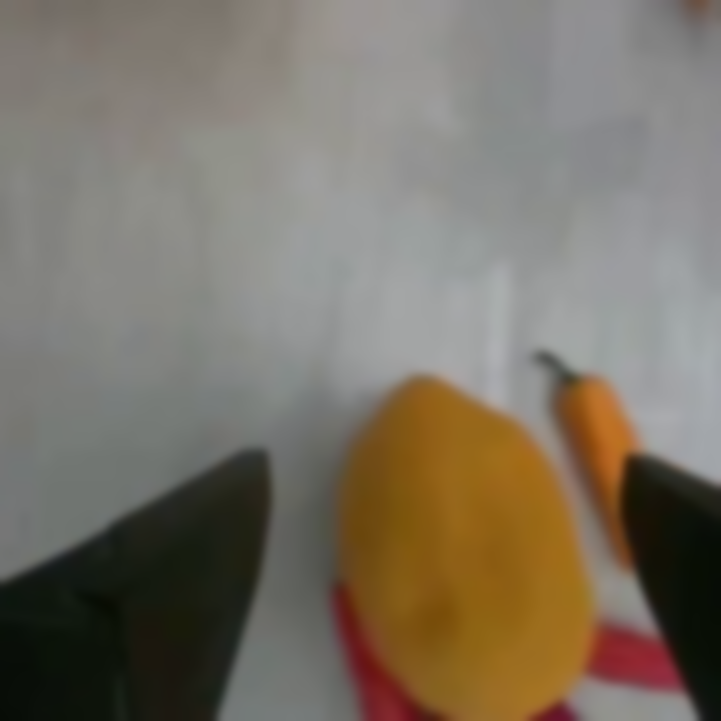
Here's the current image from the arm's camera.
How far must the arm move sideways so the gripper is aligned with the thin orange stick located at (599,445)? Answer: 4.6 centimetres to the right
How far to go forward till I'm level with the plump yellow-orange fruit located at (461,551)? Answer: approx. 0.9 centimetres
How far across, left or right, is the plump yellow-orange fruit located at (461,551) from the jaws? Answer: 0.4 centimetres to the right
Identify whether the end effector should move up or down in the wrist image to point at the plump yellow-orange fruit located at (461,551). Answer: down
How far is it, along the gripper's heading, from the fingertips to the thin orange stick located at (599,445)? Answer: approx. 5.9 centimetres
